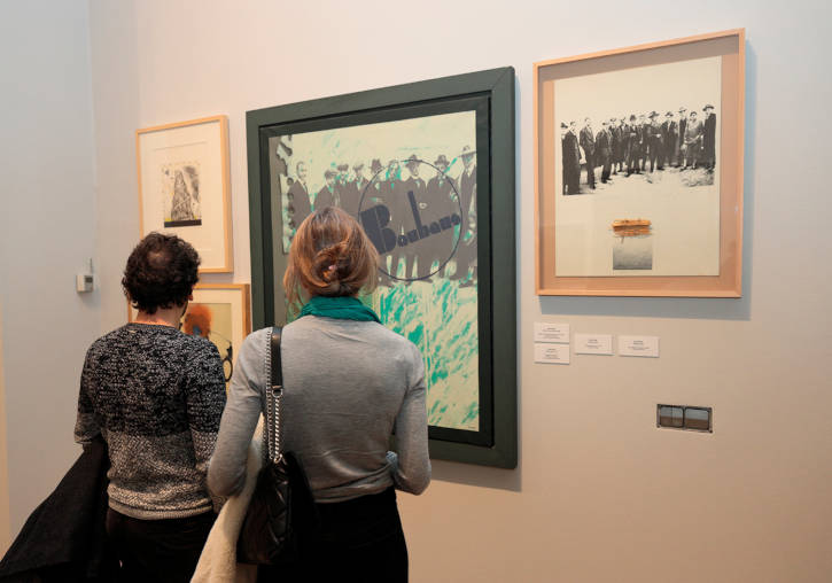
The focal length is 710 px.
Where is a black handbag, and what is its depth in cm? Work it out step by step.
Location: (275, 488)
Opposite edges: (275, 564), (278, 327)
Apparent size = sqrt((278 - 275)^2 + (564 - 327)^2) = 237 px
True size ≈ 54.8 cm
Depth = focal length * true size / apparent size = 710 * 54.8 / 237 = 164.2 cm
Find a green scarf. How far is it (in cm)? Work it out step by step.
Location: (339, 309)
Opposite edges: (304, 305), (374, 312)
Apparent size = sqrt((374 - 304)^2 + (312 - 305)^2) = 70 px
True size ≈ 16.7 cm
Depth = focal length * true size / apparent size = 710 * 16.7 / 70 = 169.4 cm
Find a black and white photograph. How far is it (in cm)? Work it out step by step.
Location: (639, 170)
Opposite edges: (626, 273), (653, 67)
Apparent size = sqrt((653 - 626)^2 + (273 - 67)^2) = 208 px
True size ≈ 62.8 cm
Depth = focal length * true size / apparent size = 710 * 62.8 / 208 = 214.4 cm
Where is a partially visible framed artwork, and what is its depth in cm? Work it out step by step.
Location: (416, 233)
Opposite edges: (343, 95), (515, 464)
Apparent size = sqrt((515 - 343)^2 + (464 - 95)^2) = 407 px
True size ≈ 138.9 cm
Depth = focal length * true size / apparent size = 710 * 138.9 / 407 = 242.3 cm
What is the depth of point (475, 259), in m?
2.36
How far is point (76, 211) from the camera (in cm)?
315.1
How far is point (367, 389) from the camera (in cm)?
166.8
